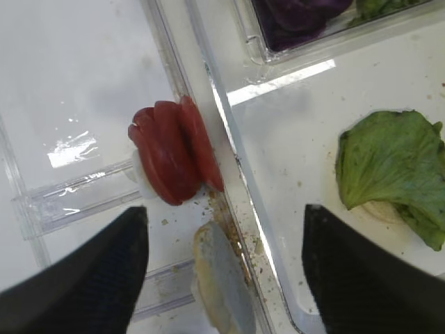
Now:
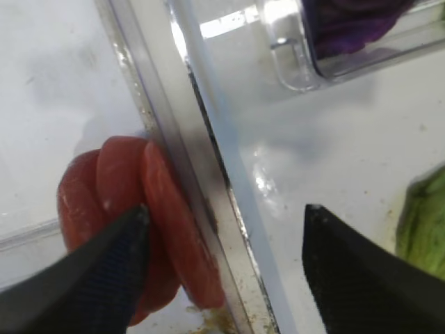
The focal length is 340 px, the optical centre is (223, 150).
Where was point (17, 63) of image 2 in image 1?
[104, 66]
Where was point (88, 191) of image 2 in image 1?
[150, 117]
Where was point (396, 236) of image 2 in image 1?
[335, 169]
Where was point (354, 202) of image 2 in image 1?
[306, 147]
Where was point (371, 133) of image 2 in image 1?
[312, 103]
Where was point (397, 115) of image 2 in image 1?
[326, 91]
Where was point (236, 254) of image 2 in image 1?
[234, 187]
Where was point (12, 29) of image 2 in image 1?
[104, 47]
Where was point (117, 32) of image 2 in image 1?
[163, 48]
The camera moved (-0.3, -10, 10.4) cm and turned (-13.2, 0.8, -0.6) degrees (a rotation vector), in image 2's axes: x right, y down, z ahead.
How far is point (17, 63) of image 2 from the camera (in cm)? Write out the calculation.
In image 1: (104, 66)
Lens distortion: small
Without the rotation = (104, 66) rotated by (13.2, -0.8, 0.6) degrees = (89, -26)
Shift in y = -26 - 63 = -89 px
Pixels from centre = -26 - 150 = -176 px
Depth = (focal length * move down - pixels from centre * move ahead) / shift = (340 * (-10) - (-176) * 10.4) / (-89) = (-3400 - (-1830.4)) / (-89) = -1569.6 / (-89) = 17.6 cm
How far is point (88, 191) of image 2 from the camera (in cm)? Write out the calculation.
In image 1: (150, 117)
Lens distortion: small
Without the rotation = (150, 117) rotated by (13.2, -0.8, 0.6) degrees = (142, 34)
Shift in y = 34 - 191 = -157 px
Pixels from centre = 34 - 150 = -116 px
Depth = (focal length * move down - pixels from centre * move ahead) / shift = (340 * (-10) - (-116) * 10.4) / (-157) = (-3400 - (-1206.4)) / (-157) = -2193.6 / (-157) = 14.0 cm
